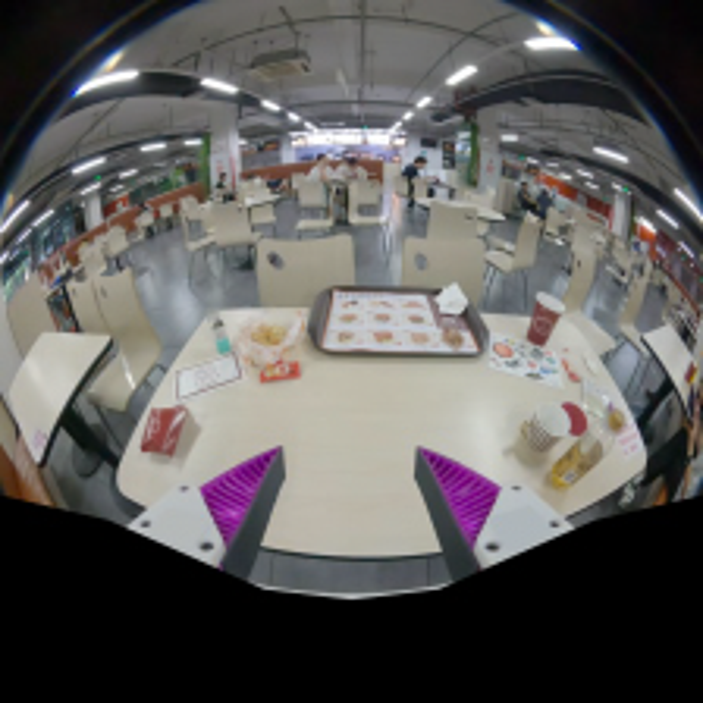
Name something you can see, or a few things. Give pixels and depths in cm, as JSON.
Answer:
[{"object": "light-coloured chair", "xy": [130, 327], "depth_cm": 67.9}, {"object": "dark-rimmed tray", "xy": [397, 321], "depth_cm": 67.7}, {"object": "pale round table", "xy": [353, 415], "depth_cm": 47.0}, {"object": "red packet", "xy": [164, 431], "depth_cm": 37.8}, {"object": "red cup", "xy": [541, 321], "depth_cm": 57.6}]

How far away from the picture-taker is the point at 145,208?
4477 mm

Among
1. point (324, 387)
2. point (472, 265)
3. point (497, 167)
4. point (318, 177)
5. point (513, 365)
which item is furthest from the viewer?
point (497, 167)

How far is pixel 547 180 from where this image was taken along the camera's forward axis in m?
4.782

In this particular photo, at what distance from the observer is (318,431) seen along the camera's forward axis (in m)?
0.444

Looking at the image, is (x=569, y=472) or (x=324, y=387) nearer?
(x=569, y=472)

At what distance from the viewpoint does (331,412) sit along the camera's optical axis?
47.6 cm

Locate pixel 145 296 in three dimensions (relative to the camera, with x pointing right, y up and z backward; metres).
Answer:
(-2.370, 0.611, -2.415)

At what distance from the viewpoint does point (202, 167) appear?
4.742 metres

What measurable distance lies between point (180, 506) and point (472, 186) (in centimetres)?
710.4

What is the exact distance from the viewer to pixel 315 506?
0.341 metres

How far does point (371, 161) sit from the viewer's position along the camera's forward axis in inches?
212.26

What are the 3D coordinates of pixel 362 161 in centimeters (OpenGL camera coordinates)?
(21.9, 447.0, -538.4)

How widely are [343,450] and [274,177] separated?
6.884 m

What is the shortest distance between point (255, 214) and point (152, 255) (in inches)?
97.00

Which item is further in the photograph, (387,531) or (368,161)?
(368,161)

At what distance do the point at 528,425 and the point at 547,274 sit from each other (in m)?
3.723

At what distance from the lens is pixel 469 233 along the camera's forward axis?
1.639 m
